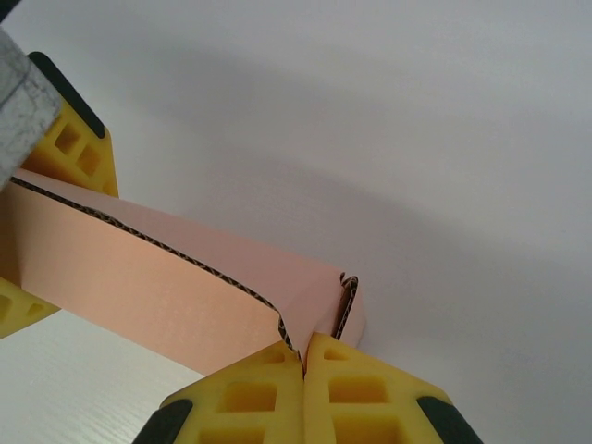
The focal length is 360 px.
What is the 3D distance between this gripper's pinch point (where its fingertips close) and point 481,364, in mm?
130

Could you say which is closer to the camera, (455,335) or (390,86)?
(455,335)

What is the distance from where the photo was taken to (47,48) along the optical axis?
0.333 meters

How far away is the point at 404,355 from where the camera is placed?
18.7 centimetres

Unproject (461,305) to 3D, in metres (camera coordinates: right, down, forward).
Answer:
(0.087, 0.045, 0.191)

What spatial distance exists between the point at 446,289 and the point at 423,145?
0.305 ft

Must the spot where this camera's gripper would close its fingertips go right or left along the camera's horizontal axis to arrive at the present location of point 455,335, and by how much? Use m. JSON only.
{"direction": "right", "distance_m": 0.081}

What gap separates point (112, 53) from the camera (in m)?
0.316

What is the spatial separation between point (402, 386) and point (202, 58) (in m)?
0.297

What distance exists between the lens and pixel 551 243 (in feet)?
0.642

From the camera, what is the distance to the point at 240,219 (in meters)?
0.233

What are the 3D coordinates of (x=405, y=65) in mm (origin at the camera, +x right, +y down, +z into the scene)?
(77, -112, 258)

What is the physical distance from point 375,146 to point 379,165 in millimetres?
14

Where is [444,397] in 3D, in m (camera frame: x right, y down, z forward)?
(0.026, 0.031, 0.064)

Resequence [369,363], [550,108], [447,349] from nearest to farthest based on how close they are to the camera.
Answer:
[369,363] → [447,349] → [550,108]

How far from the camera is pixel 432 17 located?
271mm

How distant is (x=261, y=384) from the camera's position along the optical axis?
71 millimetres

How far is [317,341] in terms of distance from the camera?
87 millimetres

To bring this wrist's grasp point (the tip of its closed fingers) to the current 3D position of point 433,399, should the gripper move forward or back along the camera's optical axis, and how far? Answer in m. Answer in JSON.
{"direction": "back", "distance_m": 0.030}

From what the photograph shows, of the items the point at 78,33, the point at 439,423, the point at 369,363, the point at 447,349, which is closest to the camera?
the point at 439,423

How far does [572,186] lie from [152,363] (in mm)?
262

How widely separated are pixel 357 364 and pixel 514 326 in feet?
0.485

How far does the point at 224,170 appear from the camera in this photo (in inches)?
9.80

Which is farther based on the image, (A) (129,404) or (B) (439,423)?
(A) (129,404)

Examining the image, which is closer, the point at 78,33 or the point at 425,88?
the point at 425,88

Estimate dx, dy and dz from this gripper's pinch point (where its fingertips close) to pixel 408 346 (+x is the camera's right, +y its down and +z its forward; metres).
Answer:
(0.057, 0.030, 0.095)

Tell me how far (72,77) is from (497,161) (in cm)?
34.4
